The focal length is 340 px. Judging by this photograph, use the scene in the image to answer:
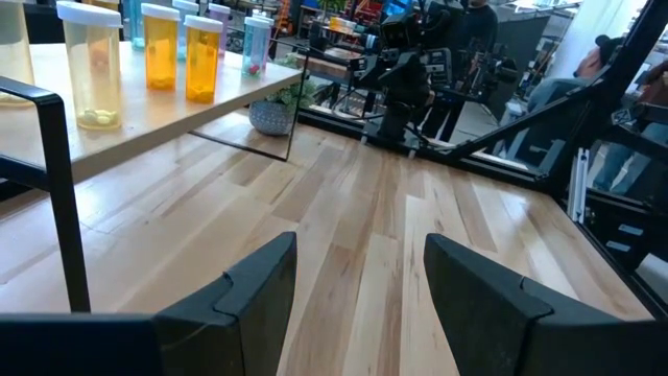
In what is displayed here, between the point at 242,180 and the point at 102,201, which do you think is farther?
the point at 242,180

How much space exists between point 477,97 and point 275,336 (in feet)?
1.843

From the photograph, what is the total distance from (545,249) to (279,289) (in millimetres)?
536

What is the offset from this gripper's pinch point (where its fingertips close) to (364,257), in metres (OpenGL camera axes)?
(0.023, -0.057, -0.277)

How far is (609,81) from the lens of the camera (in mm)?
609

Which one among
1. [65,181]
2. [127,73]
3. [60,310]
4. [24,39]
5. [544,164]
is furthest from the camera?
[544,164]

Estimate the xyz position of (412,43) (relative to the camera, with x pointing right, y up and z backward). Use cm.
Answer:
(13.1, 25.1, -57.4)

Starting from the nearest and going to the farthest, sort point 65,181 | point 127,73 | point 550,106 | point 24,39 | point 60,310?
point 65,181
point 24,39
point 60,310
point 127,73
point 550,106

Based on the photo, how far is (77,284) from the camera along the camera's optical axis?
0.554ft

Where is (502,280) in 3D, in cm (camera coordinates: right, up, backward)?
(3.6, -2.0, -7.3)

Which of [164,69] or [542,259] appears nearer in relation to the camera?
[164,69]

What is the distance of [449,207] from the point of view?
552 millimetres

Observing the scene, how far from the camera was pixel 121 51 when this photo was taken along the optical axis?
354 millimetres

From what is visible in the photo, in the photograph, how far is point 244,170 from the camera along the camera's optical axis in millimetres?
500

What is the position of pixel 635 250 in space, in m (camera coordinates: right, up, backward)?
(0.637, -0.127, -0.712)

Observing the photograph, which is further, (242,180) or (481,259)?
(242,180)

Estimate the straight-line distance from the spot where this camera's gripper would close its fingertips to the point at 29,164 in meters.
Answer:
0.152

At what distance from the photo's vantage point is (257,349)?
66 mm

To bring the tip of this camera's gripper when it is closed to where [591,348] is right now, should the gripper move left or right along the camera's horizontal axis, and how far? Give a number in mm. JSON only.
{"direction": "right", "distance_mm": 26}

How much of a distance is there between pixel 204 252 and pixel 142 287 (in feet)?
0.212

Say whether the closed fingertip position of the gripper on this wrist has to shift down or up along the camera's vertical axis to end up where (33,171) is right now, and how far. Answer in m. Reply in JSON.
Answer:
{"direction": "up", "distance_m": 0.027}

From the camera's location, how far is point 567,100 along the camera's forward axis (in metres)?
0.638

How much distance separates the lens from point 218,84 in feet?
1.086

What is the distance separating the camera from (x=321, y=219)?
434 millimetres

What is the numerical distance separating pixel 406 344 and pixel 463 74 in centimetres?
43.2

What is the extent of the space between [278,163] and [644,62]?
2.168 feet

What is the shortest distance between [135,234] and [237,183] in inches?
6.15
